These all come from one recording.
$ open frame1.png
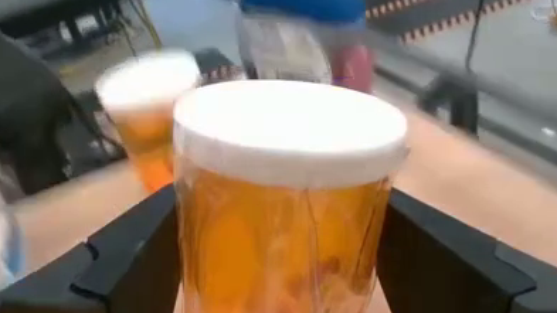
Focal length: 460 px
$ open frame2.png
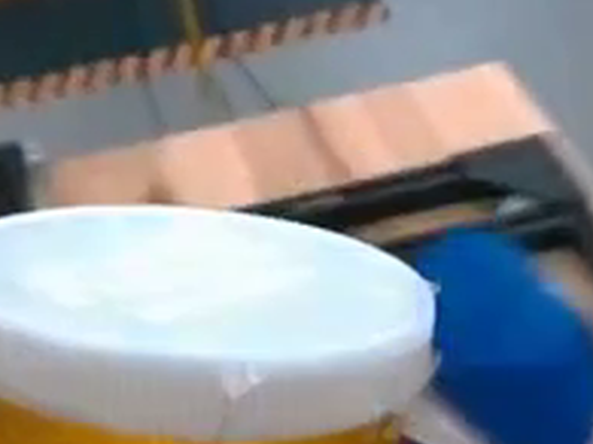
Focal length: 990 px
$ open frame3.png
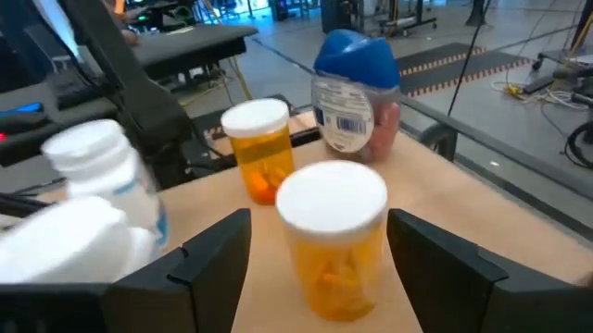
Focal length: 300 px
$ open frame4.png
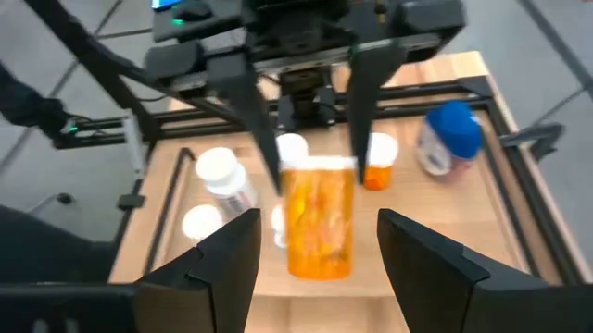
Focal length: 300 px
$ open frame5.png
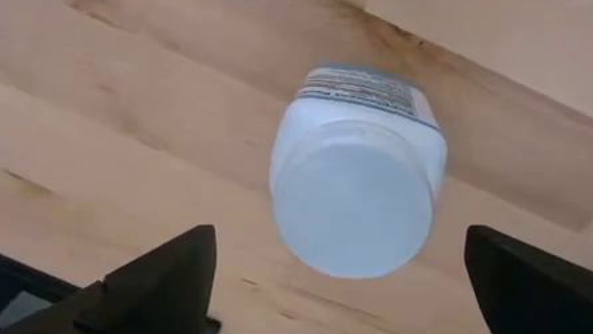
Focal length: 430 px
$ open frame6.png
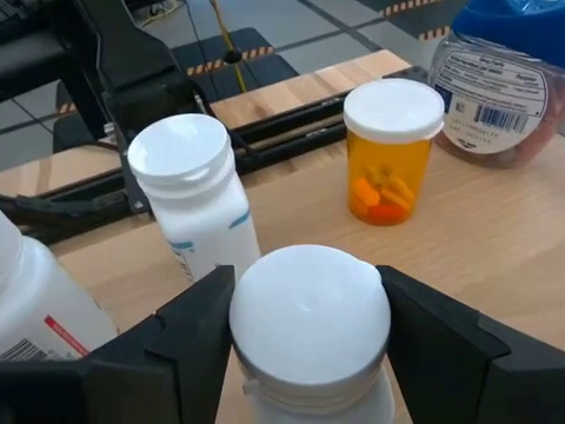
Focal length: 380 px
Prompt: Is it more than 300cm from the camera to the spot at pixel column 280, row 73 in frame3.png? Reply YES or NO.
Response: YES

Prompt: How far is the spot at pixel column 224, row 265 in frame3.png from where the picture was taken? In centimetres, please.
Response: roughly 7.7cm

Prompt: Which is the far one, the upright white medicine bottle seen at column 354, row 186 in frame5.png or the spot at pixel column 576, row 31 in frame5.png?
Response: the spot at pixel column 576, row 31 in frame5.png

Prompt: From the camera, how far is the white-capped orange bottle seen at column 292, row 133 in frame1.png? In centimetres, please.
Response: roughly 8.5cm

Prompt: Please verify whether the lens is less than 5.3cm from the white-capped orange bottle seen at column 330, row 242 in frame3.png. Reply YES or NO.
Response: NO

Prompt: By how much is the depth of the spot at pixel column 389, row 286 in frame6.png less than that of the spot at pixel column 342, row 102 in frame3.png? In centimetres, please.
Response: 13.1cm

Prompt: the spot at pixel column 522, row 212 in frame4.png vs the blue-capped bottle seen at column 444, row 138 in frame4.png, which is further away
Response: the spot at pixel column 522, row 212 in frame4.png

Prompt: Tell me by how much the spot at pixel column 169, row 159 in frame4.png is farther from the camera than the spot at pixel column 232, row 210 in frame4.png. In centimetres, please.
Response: roughly 29.2cm

